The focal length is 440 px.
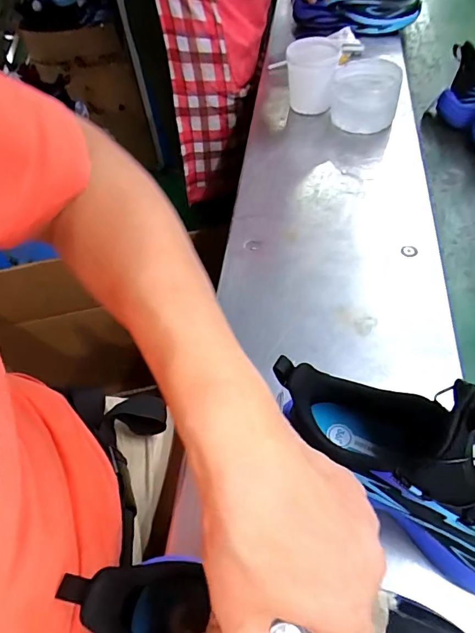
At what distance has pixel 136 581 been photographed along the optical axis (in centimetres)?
25.1

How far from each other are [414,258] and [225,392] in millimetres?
377

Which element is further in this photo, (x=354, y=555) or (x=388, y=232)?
(x=388, y=232)

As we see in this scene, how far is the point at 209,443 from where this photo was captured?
17.3 cm

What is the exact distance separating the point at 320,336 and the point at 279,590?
296mm

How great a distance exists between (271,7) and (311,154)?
37.8 centimetres

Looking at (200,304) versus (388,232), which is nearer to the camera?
(200,304)

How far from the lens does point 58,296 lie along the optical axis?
936 millimetres

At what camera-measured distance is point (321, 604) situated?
170 mm

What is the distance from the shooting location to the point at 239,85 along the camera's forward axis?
846 mm

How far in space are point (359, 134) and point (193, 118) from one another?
34.4 centimetres

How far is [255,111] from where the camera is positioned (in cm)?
69.9

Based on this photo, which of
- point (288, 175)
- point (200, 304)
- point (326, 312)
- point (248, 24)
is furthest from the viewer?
point (248, 24)

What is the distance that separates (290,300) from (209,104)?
1.741 ft

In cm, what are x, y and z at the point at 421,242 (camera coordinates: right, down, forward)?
(21.3, -8.6, 50.7)

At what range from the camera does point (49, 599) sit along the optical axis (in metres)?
0.231

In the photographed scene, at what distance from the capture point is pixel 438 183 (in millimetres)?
582

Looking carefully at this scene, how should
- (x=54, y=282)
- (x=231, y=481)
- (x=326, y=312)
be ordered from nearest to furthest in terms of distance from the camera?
(x=231, y=481)
(x=326, y=312)
(x=54, y=282)

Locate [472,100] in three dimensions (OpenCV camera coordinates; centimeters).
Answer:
(33.1, -30.4, 61.8)

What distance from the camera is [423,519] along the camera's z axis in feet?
0.914

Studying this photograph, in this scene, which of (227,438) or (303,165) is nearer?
(227,438)

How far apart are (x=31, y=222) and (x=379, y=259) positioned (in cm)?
37.2

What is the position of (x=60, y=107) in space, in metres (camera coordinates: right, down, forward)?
(-0.095, -0.112, 0.235)
